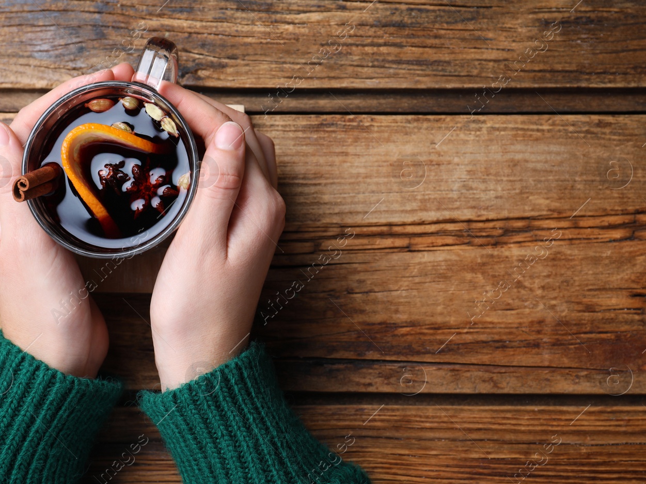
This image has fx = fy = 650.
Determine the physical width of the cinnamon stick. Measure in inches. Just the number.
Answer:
0.5
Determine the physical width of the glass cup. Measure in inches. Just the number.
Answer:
3.4
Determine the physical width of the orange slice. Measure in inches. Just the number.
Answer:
2.2
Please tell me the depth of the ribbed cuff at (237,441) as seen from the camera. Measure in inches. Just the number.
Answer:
14.1
